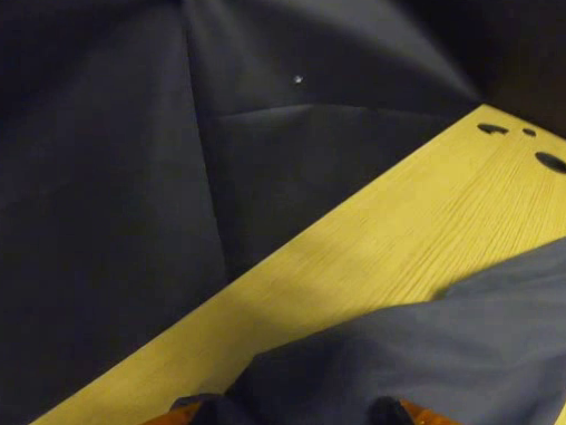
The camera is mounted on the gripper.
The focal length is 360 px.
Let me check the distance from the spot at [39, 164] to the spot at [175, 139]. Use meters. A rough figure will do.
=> 0.21
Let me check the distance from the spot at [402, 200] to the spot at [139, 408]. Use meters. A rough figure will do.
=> 0.27
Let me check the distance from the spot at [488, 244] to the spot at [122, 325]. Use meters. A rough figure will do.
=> 0.60
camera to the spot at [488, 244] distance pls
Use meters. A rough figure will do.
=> 0.25
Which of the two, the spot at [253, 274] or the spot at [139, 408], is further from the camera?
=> spot at [253, 274]
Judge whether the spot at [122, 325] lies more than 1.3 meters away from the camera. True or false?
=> false
